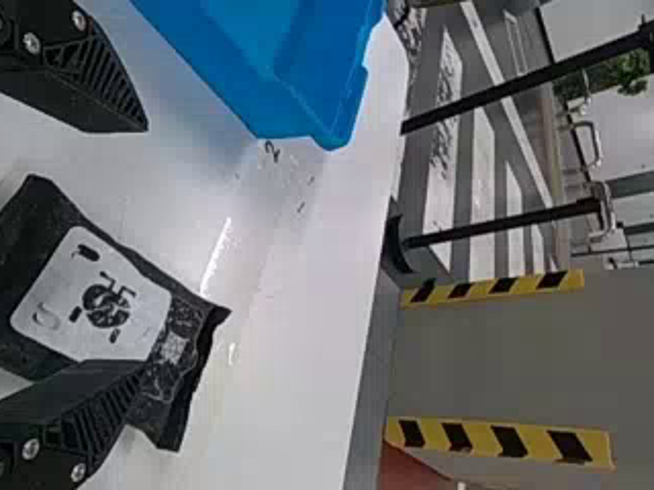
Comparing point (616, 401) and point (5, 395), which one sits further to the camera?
point (616, 401)

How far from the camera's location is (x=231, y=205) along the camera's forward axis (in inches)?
13.38

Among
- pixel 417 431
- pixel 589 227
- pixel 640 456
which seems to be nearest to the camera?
pixel 640 456

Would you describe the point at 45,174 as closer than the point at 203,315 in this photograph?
Yes

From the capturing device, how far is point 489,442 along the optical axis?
1.628 metres

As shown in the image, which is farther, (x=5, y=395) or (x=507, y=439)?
(x=507, y=439)

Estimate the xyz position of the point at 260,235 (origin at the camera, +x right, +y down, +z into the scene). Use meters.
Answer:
(-0.055, -0.008, 0.362)

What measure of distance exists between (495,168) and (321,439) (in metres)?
4.435

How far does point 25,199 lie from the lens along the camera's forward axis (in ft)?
0.660

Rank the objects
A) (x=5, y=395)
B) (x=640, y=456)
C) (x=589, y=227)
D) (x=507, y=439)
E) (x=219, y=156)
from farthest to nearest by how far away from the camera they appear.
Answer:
1. (x=589, y=227)
2. (x=507, y=439)
3. (x=640, y=456)
4. (x=219, y=156)
5. (x=5, y=395)

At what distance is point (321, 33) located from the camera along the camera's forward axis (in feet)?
1.440

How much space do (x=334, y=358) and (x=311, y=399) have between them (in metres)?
0.050

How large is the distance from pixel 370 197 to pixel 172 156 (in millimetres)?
283

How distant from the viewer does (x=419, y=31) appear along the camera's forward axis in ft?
9.836

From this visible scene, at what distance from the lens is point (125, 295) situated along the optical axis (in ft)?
0.728

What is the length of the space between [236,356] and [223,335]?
0.019 m

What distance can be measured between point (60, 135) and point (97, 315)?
0.105 meters

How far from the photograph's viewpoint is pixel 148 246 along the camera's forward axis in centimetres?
27.4

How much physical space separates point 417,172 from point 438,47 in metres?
1.116

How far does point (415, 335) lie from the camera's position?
6.635 ft

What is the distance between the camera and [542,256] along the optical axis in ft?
18.164

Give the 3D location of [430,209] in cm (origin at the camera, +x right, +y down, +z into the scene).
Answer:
(63.6, -22.3, 279.3)

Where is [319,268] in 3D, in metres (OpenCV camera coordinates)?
(-0.008, 0.022, 0.424)
